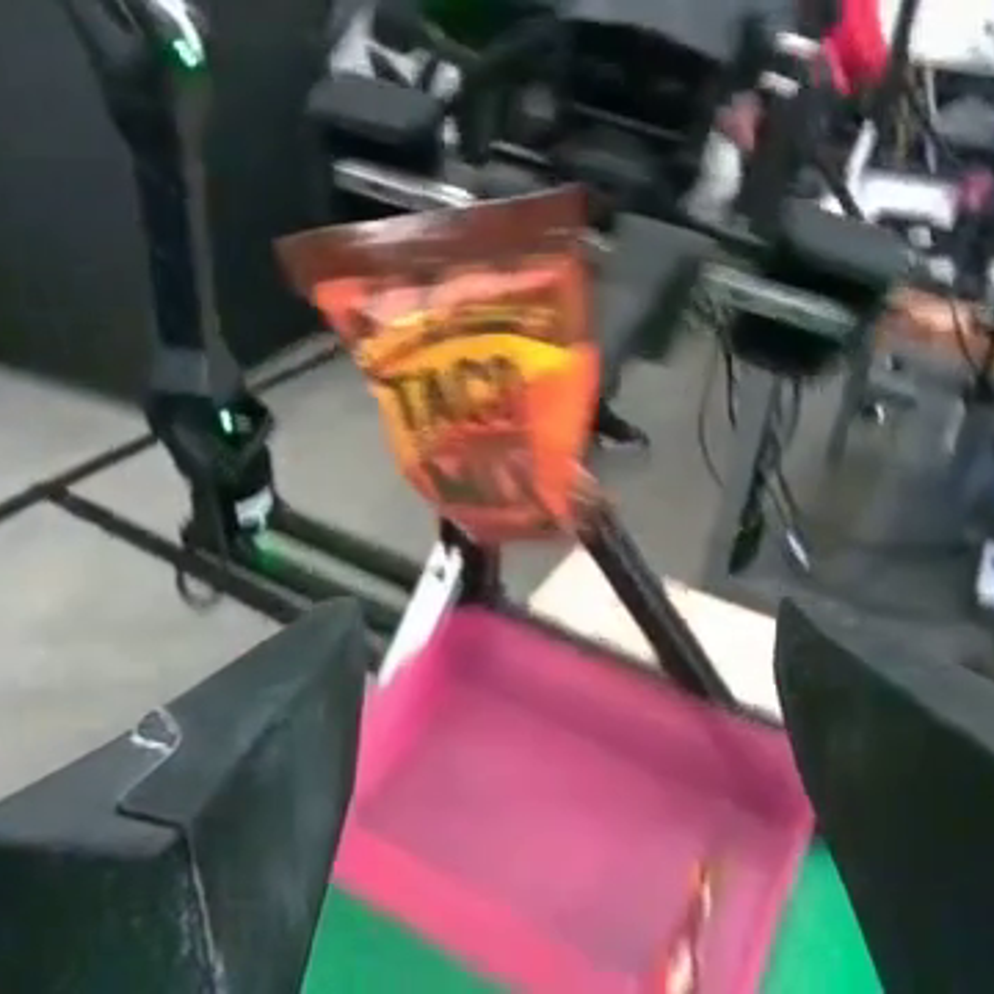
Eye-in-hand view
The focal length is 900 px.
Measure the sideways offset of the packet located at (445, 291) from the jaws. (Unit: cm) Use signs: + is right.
-2.3

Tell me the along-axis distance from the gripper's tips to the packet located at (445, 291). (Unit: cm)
9.1

